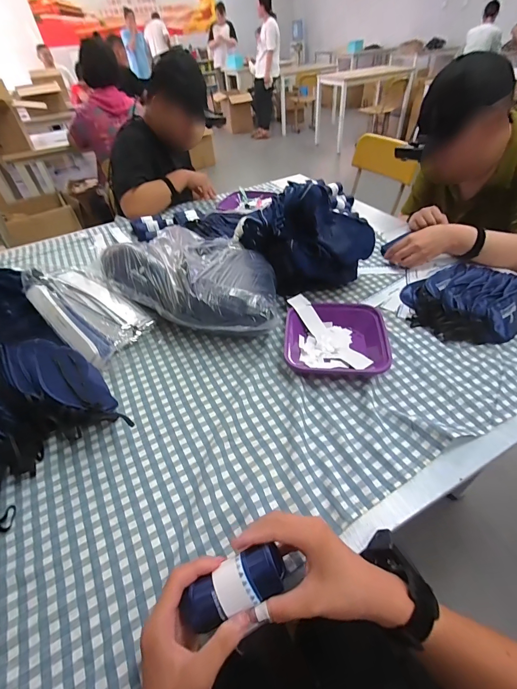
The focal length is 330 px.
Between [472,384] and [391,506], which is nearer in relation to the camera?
[391,506]

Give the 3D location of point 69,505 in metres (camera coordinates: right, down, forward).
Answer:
(-0.261, 0.223, 0.449)

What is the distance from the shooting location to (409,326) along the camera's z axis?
0.656 m

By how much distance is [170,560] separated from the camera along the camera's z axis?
0.391m

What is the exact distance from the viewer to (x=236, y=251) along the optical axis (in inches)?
28.13

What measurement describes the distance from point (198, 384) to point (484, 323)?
530 mm

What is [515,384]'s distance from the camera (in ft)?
1.772

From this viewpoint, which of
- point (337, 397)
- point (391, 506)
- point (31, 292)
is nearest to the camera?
point (391, 506)

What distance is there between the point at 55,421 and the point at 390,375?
542 mm

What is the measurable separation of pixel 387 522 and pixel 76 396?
0.476 meters

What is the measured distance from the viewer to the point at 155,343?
2.213 feet

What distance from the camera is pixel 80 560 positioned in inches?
15.71

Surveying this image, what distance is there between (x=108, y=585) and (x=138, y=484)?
11.7 cm

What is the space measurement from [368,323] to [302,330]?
13.1cm

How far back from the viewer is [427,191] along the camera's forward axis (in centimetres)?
108.4

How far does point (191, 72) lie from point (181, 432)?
1.195 meters

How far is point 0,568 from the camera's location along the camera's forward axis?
39.9 centimetres

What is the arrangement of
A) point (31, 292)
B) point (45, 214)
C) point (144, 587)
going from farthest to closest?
point (45, 214), point (31, 292), point (144, 587)

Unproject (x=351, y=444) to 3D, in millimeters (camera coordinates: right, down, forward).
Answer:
(137, 147, 479)

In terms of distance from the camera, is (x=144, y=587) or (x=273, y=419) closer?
(x=144, y=587)

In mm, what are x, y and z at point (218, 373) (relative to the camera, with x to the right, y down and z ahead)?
(-74, 53, 604)

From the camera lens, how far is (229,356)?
634 mm

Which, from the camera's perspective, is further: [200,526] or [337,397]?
[337,397]
